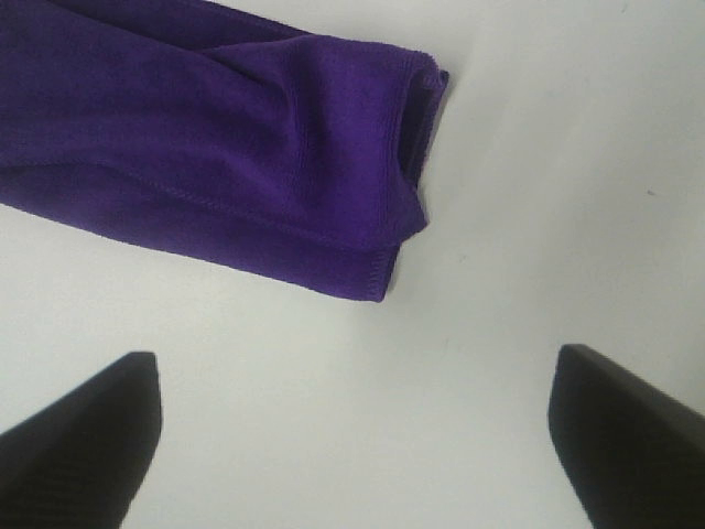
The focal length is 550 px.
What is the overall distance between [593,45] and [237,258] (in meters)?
0.179

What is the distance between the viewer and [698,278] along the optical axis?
0.779 feet

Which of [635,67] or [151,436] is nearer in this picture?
[151,436]

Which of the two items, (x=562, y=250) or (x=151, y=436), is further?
(x=562, y=250)

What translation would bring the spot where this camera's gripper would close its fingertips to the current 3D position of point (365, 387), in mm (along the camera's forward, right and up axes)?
(135, 6, -34)

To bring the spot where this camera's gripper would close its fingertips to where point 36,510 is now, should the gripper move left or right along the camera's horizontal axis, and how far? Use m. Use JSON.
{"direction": "left", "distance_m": 0.044}

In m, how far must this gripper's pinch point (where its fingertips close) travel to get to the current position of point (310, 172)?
0.127

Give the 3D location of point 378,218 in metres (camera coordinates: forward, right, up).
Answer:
(0.237, 0.011, 0.012)

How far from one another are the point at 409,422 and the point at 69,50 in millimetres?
219

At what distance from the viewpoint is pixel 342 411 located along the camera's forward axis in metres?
0.258

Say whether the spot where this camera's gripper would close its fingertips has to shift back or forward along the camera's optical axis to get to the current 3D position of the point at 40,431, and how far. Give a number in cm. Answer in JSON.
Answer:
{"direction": "back", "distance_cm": 3.6}

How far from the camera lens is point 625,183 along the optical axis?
0.237 metres

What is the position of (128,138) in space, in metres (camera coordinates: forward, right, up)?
(0.230, -0.093, 0.044)

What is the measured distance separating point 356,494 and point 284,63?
0.197m

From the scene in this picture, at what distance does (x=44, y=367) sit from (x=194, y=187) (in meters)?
0.122

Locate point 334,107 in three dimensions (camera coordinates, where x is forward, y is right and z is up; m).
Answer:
(0.226, -0.008, 0.057)

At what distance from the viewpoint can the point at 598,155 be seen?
0.779ft

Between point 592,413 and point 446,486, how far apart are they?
0.172 m

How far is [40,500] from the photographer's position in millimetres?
77

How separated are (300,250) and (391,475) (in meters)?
0.113

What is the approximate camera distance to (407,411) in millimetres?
254

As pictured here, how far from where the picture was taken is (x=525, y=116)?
239mm

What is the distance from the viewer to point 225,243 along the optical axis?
0.248m

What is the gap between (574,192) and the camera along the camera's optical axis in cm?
24.0
